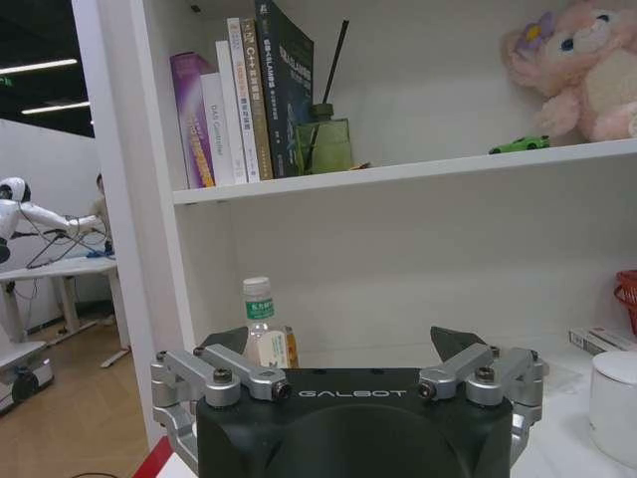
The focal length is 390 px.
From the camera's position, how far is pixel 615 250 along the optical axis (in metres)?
0.734

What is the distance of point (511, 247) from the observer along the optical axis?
750 millimetres

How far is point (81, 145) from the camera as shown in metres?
4.888

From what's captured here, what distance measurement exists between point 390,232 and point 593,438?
0.441m

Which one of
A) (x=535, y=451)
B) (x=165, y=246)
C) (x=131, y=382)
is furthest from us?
(x=131, y=382)

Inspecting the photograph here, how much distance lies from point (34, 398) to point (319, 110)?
2.845m

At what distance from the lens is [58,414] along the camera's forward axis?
2.225 meters

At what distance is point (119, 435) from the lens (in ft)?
6.374

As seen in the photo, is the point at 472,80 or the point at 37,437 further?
the point at 37,437

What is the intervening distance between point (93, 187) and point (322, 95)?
494.2cm

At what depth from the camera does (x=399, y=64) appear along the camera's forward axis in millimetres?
726

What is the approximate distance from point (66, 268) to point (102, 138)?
2.803 m

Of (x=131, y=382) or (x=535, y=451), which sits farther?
(x=131, y=382)

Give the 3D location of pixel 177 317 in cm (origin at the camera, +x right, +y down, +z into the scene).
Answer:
(-30.6, 15.7, 83.8)

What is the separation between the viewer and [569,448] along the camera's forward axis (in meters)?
0.445

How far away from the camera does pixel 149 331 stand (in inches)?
33.13

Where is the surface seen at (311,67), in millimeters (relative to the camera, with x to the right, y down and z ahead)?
(-17, -329, 727)
